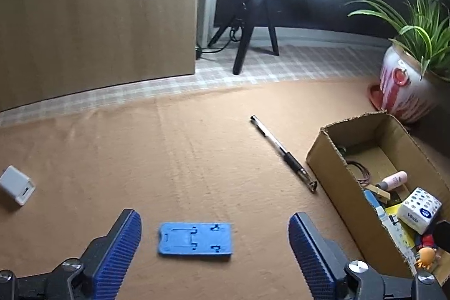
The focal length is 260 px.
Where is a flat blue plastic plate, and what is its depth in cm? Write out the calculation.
Position in the image: (195, 240)
Edges: (158, 240), (232, 240)
Size in pixels = 232 - 158 = 74 px
Physical size ≈ 8.4 cm
Distance from the camera = focal length * physical size / size in pixels = 260 * 8.4 / 74 = 29.5 cm
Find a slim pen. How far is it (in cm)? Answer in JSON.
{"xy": [284, 153], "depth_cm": 37.9}
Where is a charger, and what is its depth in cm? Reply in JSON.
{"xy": [16, 190], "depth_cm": 26.7}
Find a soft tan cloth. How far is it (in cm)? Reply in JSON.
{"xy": [171, 152], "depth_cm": 36.5}
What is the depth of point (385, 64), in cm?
44.7
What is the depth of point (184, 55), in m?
0.472
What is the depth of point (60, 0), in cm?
32.2
